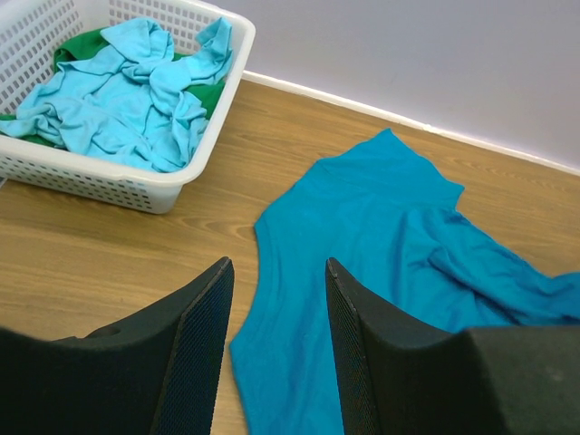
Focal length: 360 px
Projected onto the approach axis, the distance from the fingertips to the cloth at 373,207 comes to 25.4cm.
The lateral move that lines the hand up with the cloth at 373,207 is 12.1cm right.
